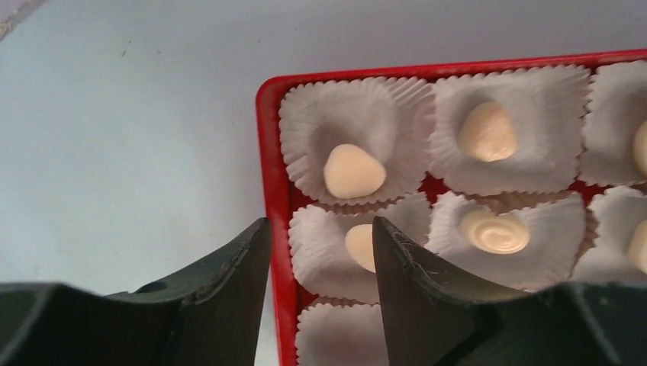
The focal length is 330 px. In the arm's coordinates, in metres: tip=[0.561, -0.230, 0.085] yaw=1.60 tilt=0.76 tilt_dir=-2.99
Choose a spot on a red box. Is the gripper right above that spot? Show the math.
Red box: pixel (284, 197)
Going straight down, the gripper lands at: (329, 205)
Error right in the image ≈ -0.029 m
Error up in the image ≈ 0.002 m
Image right, in the arm's axes = (cos(yaw), sin(yaw)) = (cos(1.60), sin(1.60)) = (-0.029, 1.000)
Image up, in the arm's axes = (-sin(yaw), cos(yaw)) = (-1.000, -0.029)
Move = error right · image right + error up · image up = -0.029 · (-0.029, 1.000) + 0.002 · (-1.000, -0.029) = (-0.001, -0.029) m
New position = tip + move = (0.561, -0.230) + (-0.001, -0.029) = (0.560, -0.259) m
Length of the move = √((-0.001)² + (-0.029)²) = 0.029 m
Lined up (within 0.02 m)? 0.029 ≥ 0.02, so no
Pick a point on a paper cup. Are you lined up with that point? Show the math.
Paper cup: pixel (371, 113)
Going straight down, the gripper lands at: (329, 205)
Error right in the image ≈ 0.024 m
Error up in the image ≈ 0.052 m
Image right, in the arm's axes = (cos(yaw), sin(yaw)) = (cos(1.60), sin(1.60)) = (-0.029, 1.000)
Image up, in the arm's axes = (-sin(yaw), cos(yaw)) = (-1.000, -0.029)
Move = error right · image right + error up · image up = 0.024 · (-0.029, 1.000) + 0.052 · (-1.000, -0.029) = (-0.053, 0.022) m
New position = tip + move = (0.561, -0.230) + (-0.053, 0.022) = (0.508, -0.208) m
Length of the move = √((-0.053)² + 0.022²) = 0.057 m
Lined up (within 0.02 m)? 0.057 ≥ 0.02, so no
